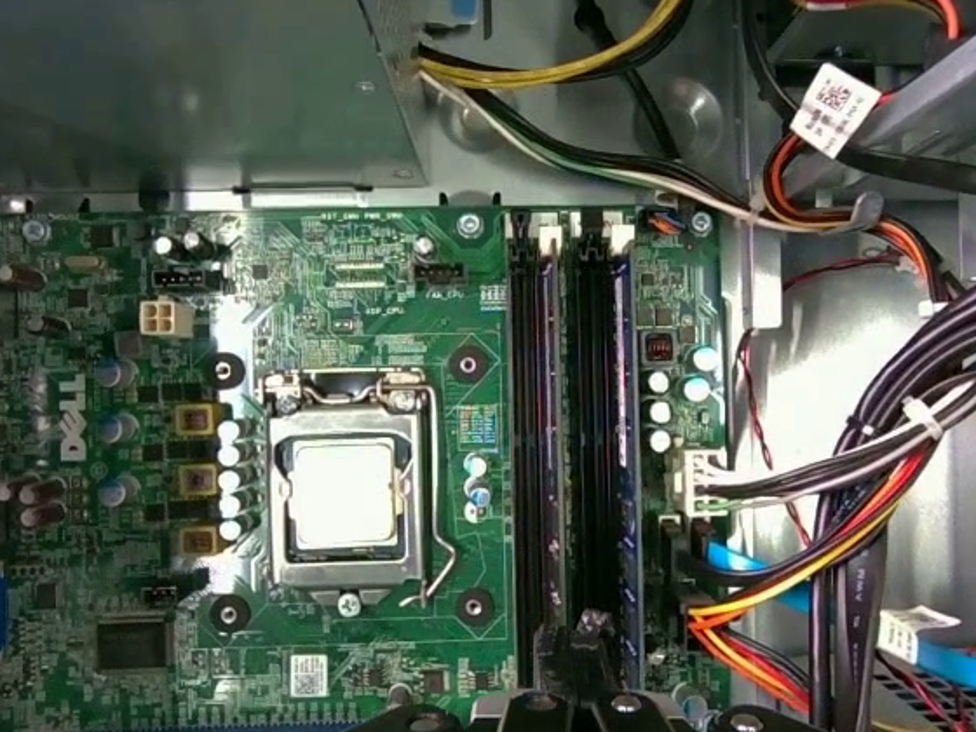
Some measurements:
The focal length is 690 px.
The estimated width of the square processor socket at [358, 518] is 3.1 cm.
The range from the camera to the motherboard is 20.8 cm.
In camera coordinates, the square processor socket at [358, 518] has a depth of 20.9 cm.
